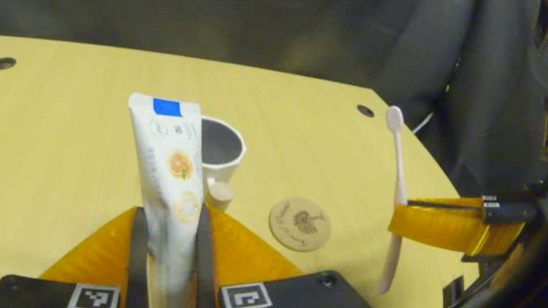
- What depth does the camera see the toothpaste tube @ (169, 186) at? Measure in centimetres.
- ~11.4 centimeters
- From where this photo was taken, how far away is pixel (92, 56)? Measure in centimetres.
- ~49.9 centimeters
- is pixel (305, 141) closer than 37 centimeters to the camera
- no
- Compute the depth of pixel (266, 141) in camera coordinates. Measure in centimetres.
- ~49.9 centimeters
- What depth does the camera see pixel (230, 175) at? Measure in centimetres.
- ~31.0 centimeters
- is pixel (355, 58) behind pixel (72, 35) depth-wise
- yes
